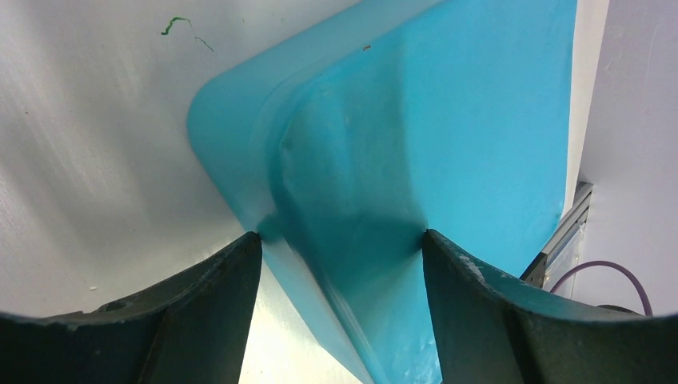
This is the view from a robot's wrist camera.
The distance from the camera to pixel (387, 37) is 10.2 cm.
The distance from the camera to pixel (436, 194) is 13.8 cm.
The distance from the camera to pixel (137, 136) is 12.0 cm.
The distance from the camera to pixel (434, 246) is 12.6 cm.
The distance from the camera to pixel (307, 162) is 9.4 cm.
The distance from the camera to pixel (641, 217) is 55.7 cm.
